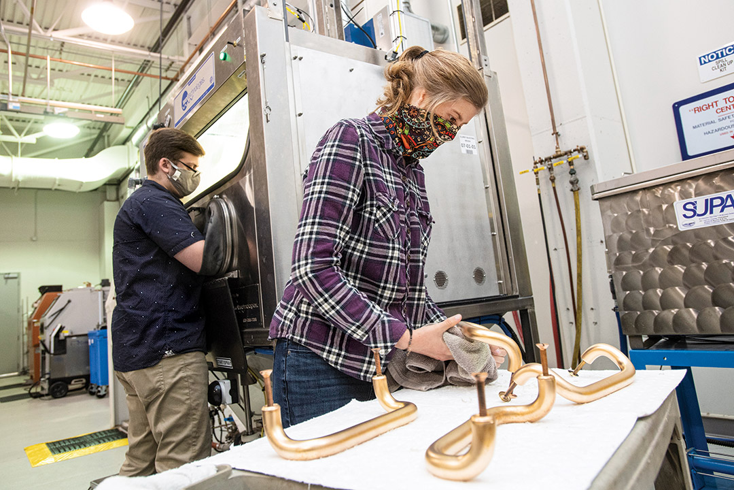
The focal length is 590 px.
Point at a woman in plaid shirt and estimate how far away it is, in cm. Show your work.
Position in the image: (370, 240)
Opposite edges: (305, 419), (431, 52)
Span in pixels = sqrt((431 - 305)^2 + (419 - 52)^2) = 388 px
True span: about 94.6 cm
Depth = focal length * true span / span in pixels = 590 * 94.6 / 388 = 143.9 cm
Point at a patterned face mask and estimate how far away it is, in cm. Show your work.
Position in the image: (418, 131)
Opposite edges: (385, 124), (455, 137)
Span in pixels = sqrt((455 - 385)^2 + (137 - 124)^2) = 71 px
True span: about 19.0 cm
Depth = focal length * true span / span in pixels = 590 * 19.0 / 71 = 157.9 cm
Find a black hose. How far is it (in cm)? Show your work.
Position in the image: (567, 260)
Opposite edges: (551, 164), (575, 367)
Span in pixels = sqrt((575 - 551)^2 + (367 - 164)^2) = 204 px
True span: about 102.2 cm
Depth = focal length * true span / span in pixels = 590 * 102.2 / 204 = 295.6 cm
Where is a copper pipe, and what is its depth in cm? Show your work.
Position in the image: (338, 437)
Opposite edges: (269, 442), (416, 409)
Span in pixels = sqrt((416 - 269)^2 + (442 - 409)^2) = 151 px
True span: about 22.7 cm
Depth = focal length * true span / span in pixels = 590 * 22.7 / 151 = 88.7 cm
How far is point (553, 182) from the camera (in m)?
3.15
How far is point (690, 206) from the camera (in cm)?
177.7
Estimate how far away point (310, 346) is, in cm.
141.6
